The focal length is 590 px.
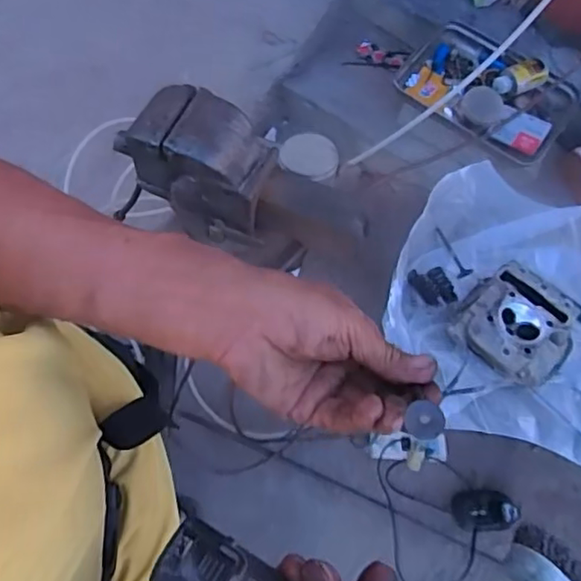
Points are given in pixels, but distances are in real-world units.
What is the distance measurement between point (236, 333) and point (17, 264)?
142mm

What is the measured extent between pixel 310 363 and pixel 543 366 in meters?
0.454

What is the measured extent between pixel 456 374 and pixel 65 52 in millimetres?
1301

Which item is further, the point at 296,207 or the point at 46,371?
the point at 296,207

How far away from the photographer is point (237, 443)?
1.320 metres

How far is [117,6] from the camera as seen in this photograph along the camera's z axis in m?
1.451

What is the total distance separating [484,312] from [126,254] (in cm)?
51.5

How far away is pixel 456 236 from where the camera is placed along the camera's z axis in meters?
0.847

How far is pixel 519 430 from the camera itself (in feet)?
2.465

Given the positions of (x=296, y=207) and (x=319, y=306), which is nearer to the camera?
(x=319, y=306)

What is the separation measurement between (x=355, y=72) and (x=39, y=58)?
854 mm

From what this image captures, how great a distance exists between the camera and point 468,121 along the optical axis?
1263 mm

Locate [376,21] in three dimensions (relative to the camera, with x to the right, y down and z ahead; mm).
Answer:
(216, -684, 1418)

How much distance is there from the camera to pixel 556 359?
2.481ft

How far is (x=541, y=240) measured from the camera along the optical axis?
83.9 centimetres

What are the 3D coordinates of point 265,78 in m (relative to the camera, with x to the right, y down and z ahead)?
(-0.064, -0.530, 1.390)

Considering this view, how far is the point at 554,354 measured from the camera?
75.2 cm

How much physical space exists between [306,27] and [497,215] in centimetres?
79.6

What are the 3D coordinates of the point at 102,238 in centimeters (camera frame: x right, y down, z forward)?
(-11.9, -3.5, 36.1)

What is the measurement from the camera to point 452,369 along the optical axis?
74.4cm
